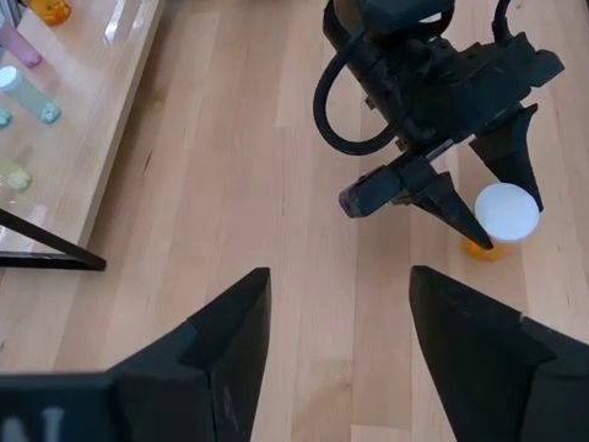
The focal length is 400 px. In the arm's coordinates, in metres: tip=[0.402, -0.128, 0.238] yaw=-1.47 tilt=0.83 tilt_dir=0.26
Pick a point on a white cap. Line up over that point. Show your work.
White cap: at (504, 206)
Going straight down, the gripper lands at: (373, 373)
Offset right in the image ≈ 0.104 m
Offset up in the image ≈ 0.107 m
Image right, in the arm's axes = (cos(yaw), sin(yaw)) = (cos(-1.47), sin(-1.47)) = (0.101, -0.995)
Image up, in the arm's axes = (-sin(yaw), cos(yaw)) = (0.995, 0.101)
Move = offset right × image right + offset up × image up = 0.104 × (0.101, -0.995) + 0.107 × (0.995, 0.101) = (0.117, -0.093) m
New position = tip + move = (0.402, -0.128) + (0.117, -0.093) = (0.519, -0.221) m
Length of the move = √(0.117² + (-0.093)²) = 0.149 m
Lined up before the move (within 0.02 m)? 0.149 ≥ 0.02, so no
